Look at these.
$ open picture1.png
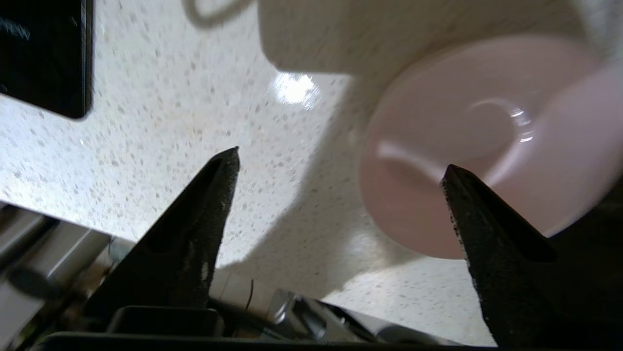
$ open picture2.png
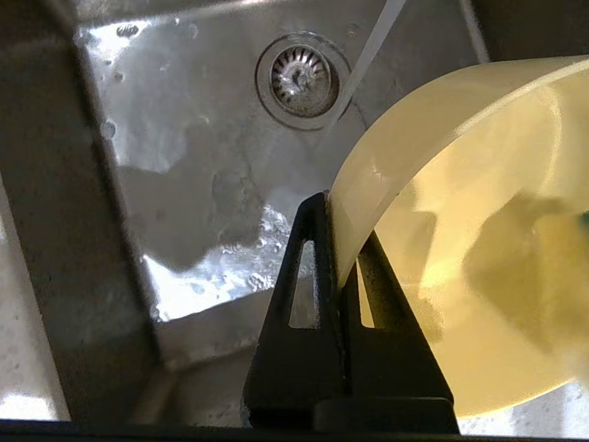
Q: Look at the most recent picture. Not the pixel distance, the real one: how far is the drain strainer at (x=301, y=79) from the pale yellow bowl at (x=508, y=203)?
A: 14.3 inches
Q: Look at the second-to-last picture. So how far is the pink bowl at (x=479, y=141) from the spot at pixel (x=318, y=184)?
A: 4.2 inches
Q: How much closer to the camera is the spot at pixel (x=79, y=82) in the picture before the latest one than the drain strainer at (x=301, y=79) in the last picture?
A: 11.6 inches
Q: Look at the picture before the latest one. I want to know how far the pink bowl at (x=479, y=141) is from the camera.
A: 7.7 inches
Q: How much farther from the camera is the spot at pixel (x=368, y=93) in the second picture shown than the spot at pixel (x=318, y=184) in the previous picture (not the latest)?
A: 10.4 inches
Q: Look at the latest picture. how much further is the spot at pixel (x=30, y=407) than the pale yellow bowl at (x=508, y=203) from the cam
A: 1.4 inches
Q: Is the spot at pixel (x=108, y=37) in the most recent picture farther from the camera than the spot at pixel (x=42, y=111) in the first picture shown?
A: yes
